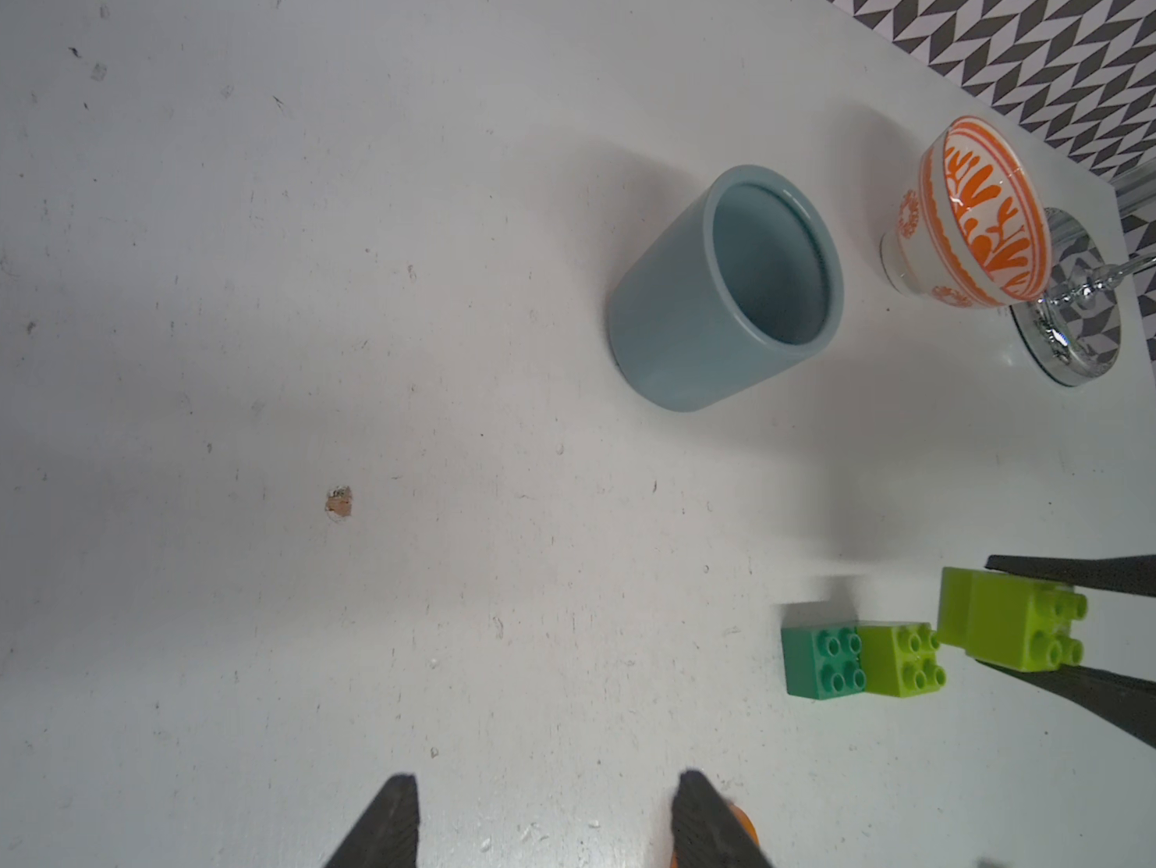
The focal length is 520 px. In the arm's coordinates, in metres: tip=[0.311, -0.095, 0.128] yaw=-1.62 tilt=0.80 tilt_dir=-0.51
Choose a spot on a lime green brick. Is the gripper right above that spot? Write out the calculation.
Lime green brick: pixel (898, 650)
Going straight down, the gripper lands at: (395, 701)
Error right in the picture ≈ 0.238 m
Error up in the picture ≈ 0.014 m
Picture right, in the arm's axes = (cos(yaw), sin(yaw)) = (cos(-1.62), sin(-1.62)) = (-0.049, -0.999)
Picture up, in the arm's axes = (-sin(yaw), cos(yaw)) = (0.999, -0.049)
Move = error right × picture right + error up × picture up = 0.238 × (-0.049, -0.999) + 0.014 × (0.999, -0.049) = (0.002, -0.238) m
Target = tip + move = (0.311, -0.095) + (0.002, -0.238) = (0.313, -0.333) m
Distance to move = √(0.002² + (-0.238)²) = 0.238 m
Lined up (within 0.02 m)? 0.238 ≥ 0.02, so no
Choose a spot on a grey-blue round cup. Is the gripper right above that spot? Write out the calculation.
Grey-blue round cup: pixel (727, 305)
Going straight down, the gripper lands at: (395, 701)
Error right in the picture ≈ 0.101 m
Error up in the picture ≈ 0.135 m
Picture right, in the arm's axes = (cos(yaw), sin(yaw)) = (cos(-1.62), sin(-1.62)) = (-0.049, -0.999)
Picture up, in the arm's axes = (-sin(yaw), cos(yaw)) = (0.999, -0.049)
Move = error right × picture right + error up × picture up = 0.101 × (-0.049, -0.999) + 0.135 × (0.999, -0.049) = (0.130, -0.108) m
Target = tip + move = (0.311, -0.095) + (0.130, -0.108) = (0.441, -0.203) m
Distance to move = √(0.130² + (-0.108)²) = 0.169 m
Lined up (within 0.02 m)? 0.169 ≥ 0.02, so no
